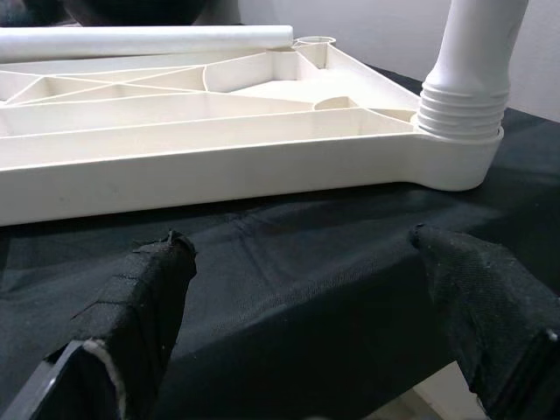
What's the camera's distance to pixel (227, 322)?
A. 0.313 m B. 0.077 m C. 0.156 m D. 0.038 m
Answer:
C
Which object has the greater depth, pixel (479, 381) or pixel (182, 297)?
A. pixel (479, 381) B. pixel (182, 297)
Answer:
B
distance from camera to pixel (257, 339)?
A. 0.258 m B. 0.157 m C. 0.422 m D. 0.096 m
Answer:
B
